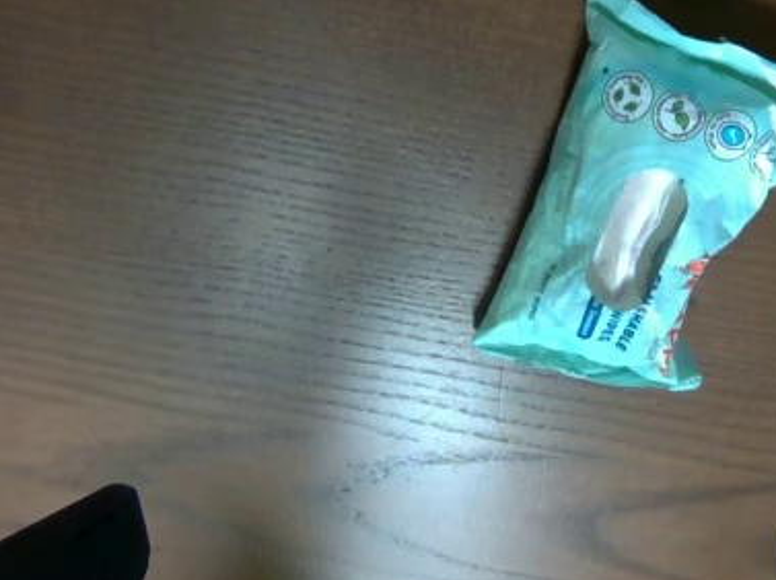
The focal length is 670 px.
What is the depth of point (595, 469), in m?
0.290
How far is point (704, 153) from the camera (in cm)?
18.5
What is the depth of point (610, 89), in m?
0.190
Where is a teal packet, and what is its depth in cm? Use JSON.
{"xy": [698, 124], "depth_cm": 18.4}
